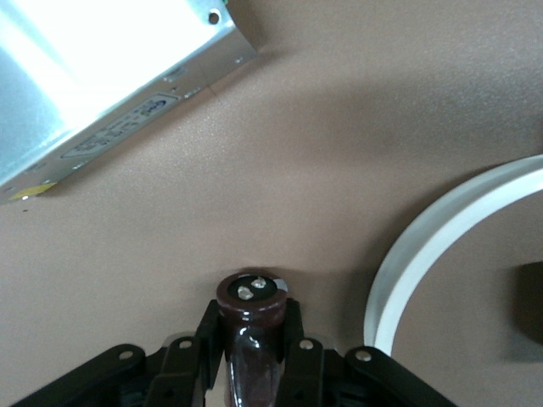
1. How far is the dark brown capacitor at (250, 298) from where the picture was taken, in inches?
5.3 inches
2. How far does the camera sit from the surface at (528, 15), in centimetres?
12.1 centimetres
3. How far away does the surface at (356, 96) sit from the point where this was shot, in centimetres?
13.4 centimetres
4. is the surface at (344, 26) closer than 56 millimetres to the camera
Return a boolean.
false
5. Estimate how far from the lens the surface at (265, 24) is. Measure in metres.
0.131 metres
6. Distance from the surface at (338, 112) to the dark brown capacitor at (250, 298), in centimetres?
8.5 centimetres
